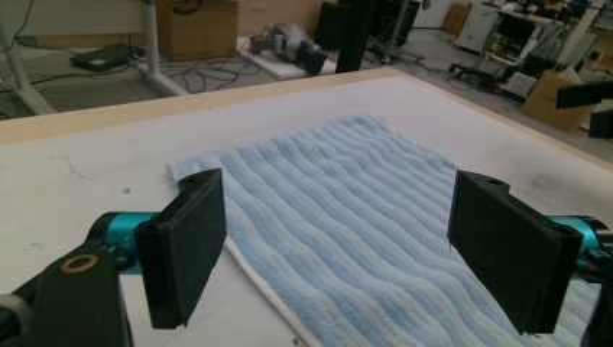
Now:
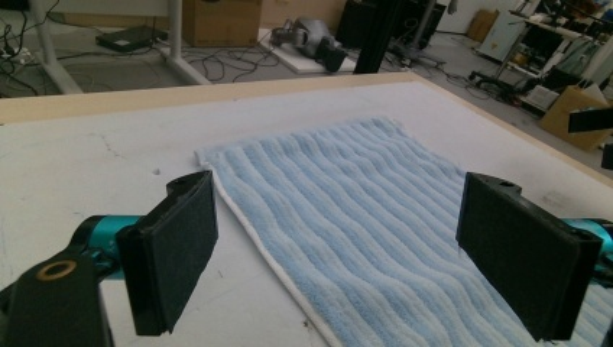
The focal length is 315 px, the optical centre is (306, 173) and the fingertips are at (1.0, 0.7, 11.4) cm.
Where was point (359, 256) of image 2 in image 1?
[349, 261]
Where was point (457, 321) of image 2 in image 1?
[458, 322]
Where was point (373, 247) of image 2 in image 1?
[364, 251]
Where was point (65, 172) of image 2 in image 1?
[22, 200]
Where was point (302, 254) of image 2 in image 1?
[288, 265]
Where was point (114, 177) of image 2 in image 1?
[79, 200]
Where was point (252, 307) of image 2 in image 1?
[235, 329]
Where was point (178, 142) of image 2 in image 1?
[149, 157]
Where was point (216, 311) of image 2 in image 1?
[195, 338]
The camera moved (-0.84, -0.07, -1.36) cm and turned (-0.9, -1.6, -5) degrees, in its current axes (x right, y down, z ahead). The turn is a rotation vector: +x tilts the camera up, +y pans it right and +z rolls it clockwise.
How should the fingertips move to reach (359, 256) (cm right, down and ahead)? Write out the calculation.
Match in image 1: (349, 261)
Lens distortion: small
With the camera's turn undone = (349, 261) rotated by (0.9, 1.6, 5) degrees = (350, 260)
Parallax in x = 350 - 359 = -9 px, too small to triangulate
Depth ≈ 22.3 cm
Right of the camera = (x - centre x) * depth / focal length = (359 - 306) * 22.3 / 315 = 3.8 cm
Down from the camera = (y - centre y) * depth / focal length = (256 - 173) * 22.3 / 315 = 5.9 cm
Offset = (right, down, depth) - fingertips = (3.8, 5.9, 22.3) - (1.0, 0.7, 11.4) = (2.8, 5.2, 10.9) cm
Between the fingers? no
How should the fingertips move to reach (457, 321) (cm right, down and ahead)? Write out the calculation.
Match in image 1: (458, 322)
Lens distortion: small
With the camera's turn undone = (458, 322) rotated by (0.9, 1.6, 5) degrees = (454, 331)
Parallax in y = 331 - 321 = 10 px
Pixels from centre = 331 - 173 = 158 px
Depth = (focal length * move down - pixels from centre * move ahead) / parallax = (315 * (-0.07) - 158 * (-1.36)) / 10 = (-22.05 - (-214.88)) / 10 = 192.83 / 10 = 19.3 cm
Right of the camera = (x - centre x) * depth / focal length = (457 - 306) * 19.3 / 315 = 9.3 cm
Down from the camera = (y - centre y) * depth / focal length = (321 - 173) * 19.3 / 315 = 9.1 cm
Offset = (right, down, depth) - fingertips = (9.3, 9.1, 19.3) - (1.0, 0.7, 11.4) = (8.3, 8.4, 7.9) cm
Between the fingers? no
